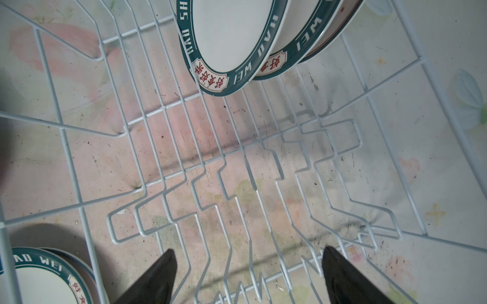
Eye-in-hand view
**Work out how far left or right the dish rack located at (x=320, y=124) is from the claw. In metres, please.**
right: 0.097 m

**In the image, to point at the dish rack, up or down for the end effector?**
up

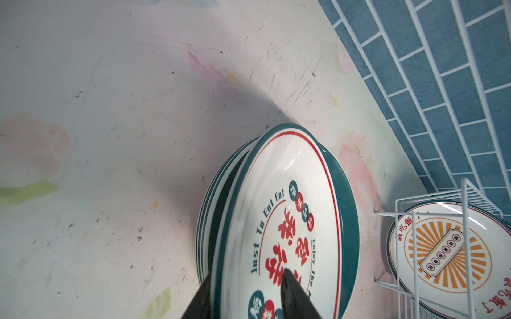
**Work out how far left or right the plate located at (x=440, y=248) is from the claw. In metres, please.**
right: 0.339 m

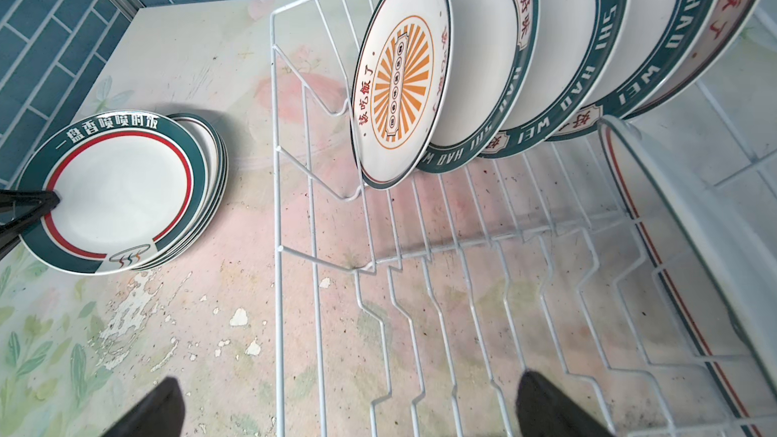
**Work out how far left or right the rack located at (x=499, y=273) is from the claw. In metres, please.**
right: 0.139 m

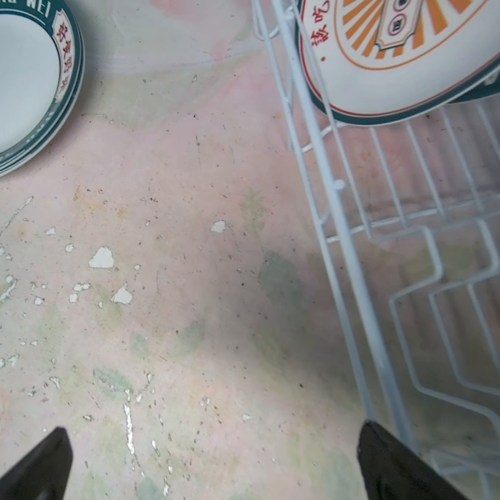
**Work out how far left or right the plate located at (x=402, y=55) is from the claw. In metres, please.**
right: 0.129 m

